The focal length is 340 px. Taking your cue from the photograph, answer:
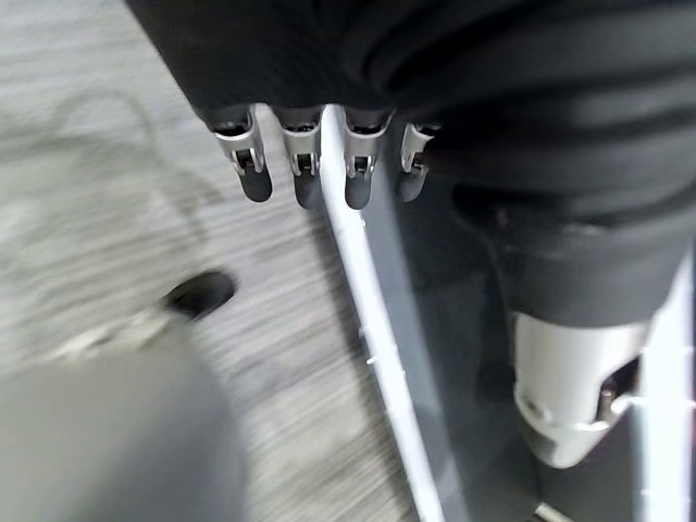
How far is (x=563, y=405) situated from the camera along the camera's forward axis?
6.1 cm

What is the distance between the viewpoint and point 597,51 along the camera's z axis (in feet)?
0.14

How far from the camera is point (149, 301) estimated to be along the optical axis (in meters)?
0.53

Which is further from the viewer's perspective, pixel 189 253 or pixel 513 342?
pixel 189 253

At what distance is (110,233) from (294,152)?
0.47 m

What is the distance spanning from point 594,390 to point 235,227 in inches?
22.76

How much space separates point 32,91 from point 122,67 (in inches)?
4.56

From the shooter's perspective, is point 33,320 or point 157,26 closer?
point 157,26

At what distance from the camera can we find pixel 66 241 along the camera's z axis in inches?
18.85

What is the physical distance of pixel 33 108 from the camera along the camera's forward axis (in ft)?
1.47

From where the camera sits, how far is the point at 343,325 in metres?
0.69

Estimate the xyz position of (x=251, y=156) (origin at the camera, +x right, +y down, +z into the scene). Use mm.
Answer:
(-46, -56, 153)

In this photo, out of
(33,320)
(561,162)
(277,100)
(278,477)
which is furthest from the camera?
(278,477)

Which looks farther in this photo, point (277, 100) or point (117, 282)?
point (117, 282)

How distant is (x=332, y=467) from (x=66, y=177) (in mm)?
682

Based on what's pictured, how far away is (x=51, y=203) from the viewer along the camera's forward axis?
1.532 ft

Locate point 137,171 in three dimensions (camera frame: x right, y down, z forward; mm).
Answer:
(-320, -162, 504)

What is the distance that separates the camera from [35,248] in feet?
1.52

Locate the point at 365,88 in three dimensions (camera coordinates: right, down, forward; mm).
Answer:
(2, -42, 75)

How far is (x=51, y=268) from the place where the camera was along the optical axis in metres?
0.47

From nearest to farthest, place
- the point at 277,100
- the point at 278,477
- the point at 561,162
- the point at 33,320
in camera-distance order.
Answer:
1. the point at 561,162
2. the point at 277,100
3. the point at 33,320
4. the point at 278,477

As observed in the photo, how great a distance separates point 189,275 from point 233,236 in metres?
0.09

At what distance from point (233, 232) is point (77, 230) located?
207 mm
